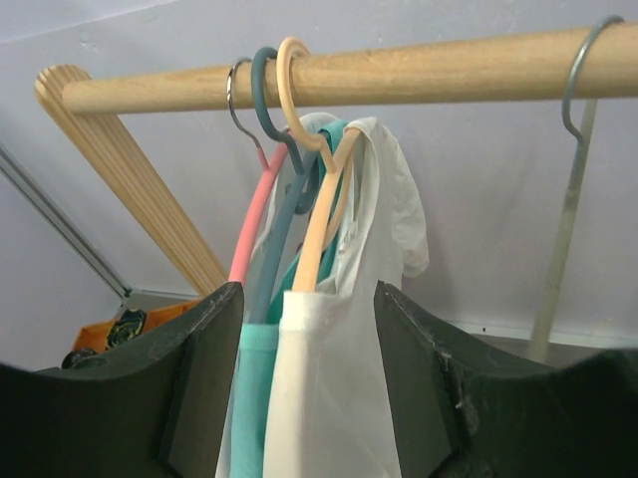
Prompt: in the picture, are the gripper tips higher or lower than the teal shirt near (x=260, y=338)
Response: Higher

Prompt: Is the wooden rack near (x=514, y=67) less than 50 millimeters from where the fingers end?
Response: No

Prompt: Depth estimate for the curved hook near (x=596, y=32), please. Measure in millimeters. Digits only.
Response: 150

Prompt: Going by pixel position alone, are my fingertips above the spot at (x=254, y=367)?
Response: Yes

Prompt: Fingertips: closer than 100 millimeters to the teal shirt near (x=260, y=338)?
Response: Yes

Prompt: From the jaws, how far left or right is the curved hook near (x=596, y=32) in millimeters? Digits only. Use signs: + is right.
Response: +112

